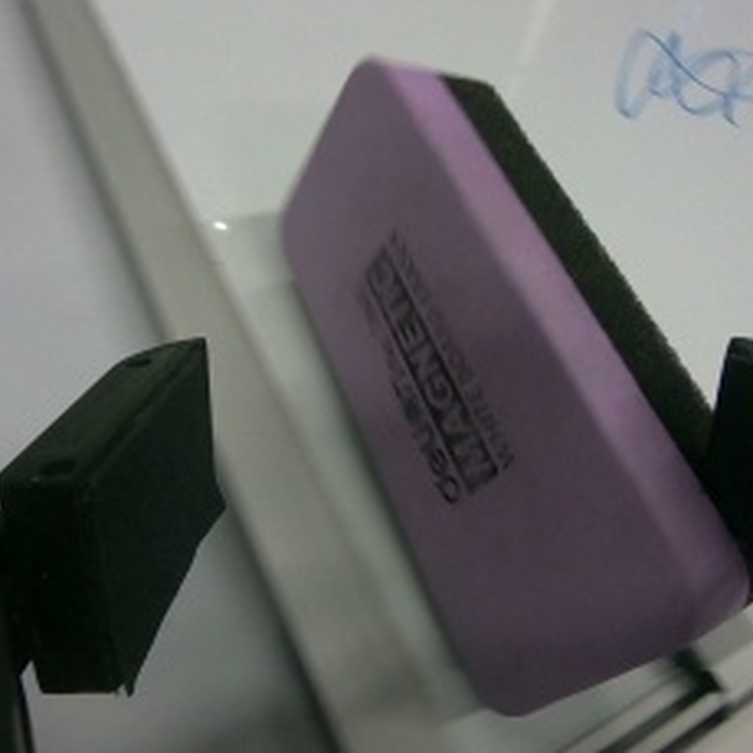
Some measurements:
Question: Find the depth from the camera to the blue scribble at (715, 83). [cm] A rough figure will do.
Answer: ~27 cm

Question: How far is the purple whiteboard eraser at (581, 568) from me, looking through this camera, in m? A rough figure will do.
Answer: ~0.11 m

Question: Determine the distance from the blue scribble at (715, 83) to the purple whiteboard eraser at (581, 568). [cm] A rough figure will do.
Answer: ~23 cm

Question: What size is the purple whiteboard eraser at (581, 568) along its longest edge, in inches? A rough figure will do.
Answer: ~4 in

